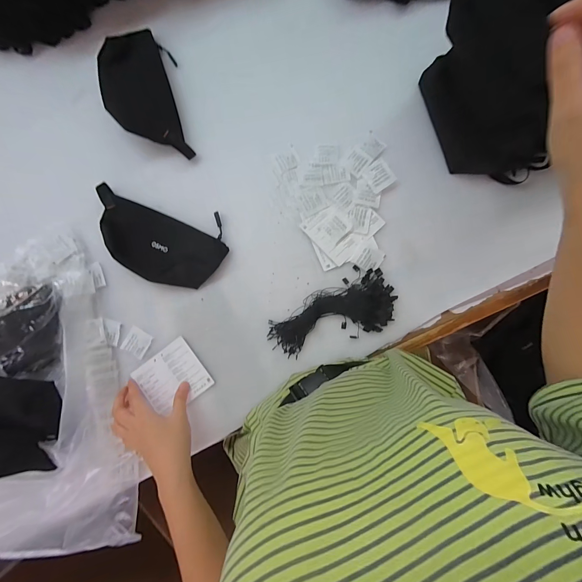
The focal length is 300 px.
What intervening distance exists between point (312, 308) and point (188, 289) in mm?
194

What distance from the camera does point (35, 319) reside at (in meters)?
0.405

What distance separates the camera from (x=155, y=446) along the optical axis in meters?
0.381

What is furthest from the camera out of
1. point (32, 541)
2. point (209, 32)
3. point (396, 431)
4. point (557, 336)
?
point (209, 32)

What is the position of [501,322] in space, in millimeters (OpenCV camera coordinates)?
(444, 66, 624)

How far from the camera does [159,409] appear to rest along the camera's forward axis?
0.459 meters

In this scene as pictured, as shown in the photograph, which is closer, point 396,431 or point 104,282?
point 396,431

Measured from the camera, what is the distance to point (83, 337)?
0.440 m

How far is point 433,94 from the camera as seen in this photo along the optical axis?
0.431 metres

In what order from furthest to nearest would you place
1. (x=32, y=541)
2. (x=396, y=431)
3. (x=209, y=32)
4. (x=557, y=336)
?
(x=209, y=32) > (x=32, y=541) > (x=557, y=336) > (x=396, y=431)

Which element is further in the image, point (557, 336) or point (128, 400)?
point (128, 400)

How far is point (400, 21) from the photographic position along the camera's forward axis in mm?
466

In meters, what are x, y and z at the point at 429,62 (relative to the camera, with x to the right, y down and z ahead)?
(0.207, -0.342, 0.443)

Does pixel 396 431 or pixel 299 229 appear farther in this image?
pixel 299 229

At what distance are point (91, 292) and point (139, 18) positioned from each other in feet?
1.461

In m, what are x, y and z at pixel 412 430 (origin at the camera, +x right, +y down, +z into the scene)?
(0.092, 0.106, 0.224)

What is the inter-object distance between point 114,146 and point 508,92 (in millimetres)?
535

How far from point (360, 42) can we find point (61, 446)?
725mm

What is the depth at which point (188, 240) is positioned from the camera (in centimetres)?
45.5

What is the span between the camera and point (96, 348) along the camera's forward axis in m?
0.447

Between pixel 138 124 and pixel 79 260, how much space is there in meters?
0.228

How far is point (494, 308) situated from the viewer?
1.461ft

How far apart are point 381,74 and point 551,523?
21.58 inches
